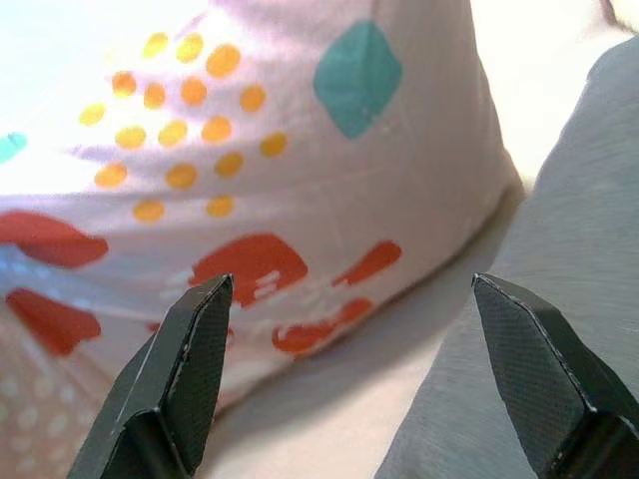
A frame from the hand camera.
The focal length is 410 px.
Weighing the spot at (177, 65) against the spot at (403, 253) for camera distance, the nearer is the spot at (177, 65).
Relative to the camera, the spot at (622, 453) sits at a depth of 67 millimetres.
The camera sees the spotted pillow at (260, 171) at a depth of 256 millimetres.
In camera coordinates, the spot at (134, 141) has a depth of 239 millimetres.
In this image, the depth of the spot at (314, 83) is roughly 242 millimetres.
